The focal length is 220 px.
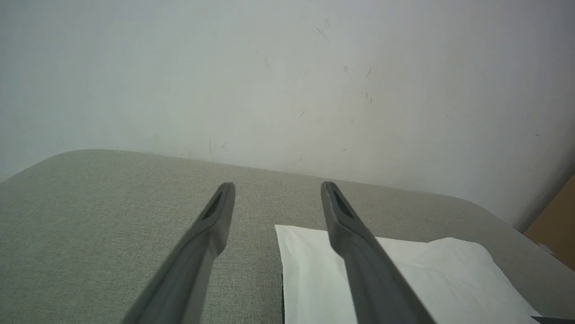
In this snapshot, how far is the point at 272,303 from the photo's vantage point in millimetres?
225

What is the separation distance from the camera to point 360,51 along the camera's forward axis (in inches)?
22.03

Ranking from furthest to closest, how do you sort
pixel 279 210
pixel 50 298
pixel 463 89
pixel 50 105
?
pixel 463 89 > pixel 50 105 > pixel 279 210 > pixel 50 298

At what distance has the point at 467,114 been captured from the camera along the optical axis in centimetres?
66.5

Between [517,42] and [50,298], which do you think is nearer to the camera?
[50,298]

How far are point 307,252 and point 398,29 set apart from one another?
57.4 cm

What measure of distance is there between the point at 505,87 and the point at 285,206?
778 millimetres

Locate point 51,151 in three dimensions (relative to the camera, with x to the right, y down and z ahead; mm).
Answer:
(-652, -14, 597)

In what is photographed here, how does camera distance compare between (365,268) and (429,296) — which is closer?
(365,268)

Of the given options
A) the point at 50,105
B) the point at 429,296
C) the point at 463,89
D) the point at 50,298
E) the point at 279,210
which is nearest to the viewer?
the point at 50,298

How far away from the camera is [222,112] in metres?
0.595

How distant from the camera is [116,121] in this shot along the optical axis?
1.904ft

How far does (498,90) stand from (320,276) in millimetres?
796

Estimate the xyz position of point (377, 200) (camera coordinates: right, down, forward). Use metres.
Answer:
(0.196, 0.092, 0.469)

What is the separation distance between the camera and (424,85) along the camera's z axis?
2.013 feet

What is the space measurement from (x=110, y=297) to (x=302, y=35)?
1.890ft

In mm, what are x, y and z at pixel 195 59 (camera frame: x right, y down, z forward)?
(-215, -235, 534)

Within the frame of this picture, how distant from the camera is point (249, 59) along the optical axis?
1.789ft

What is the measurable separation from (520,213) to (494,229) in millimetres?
668

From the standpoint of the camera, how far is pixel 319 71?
0.572 metres

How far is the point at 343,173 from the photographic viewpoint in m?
0.714

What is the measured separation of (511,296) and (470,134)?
0.561 meters

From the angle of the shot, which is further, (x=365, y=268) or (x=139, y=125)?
(x=139, y=125)
